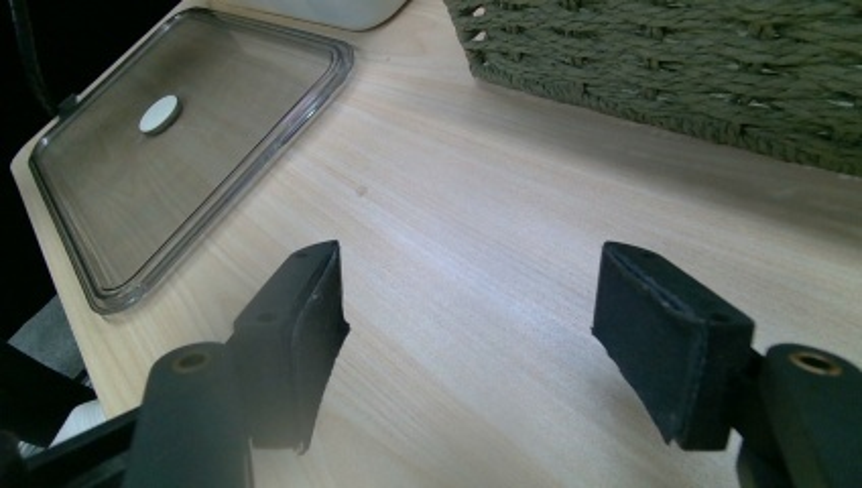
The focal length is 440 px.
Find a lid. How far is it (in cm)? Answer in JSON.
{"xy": [159, 147], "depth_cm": 30.7}
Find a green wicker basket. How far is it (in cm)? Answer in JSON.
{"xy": [734, 72], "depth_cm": 12.6}
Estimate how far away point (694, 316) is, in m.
0.07
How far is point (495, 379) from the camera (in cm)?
13.9
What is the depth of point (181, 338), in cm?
20.3
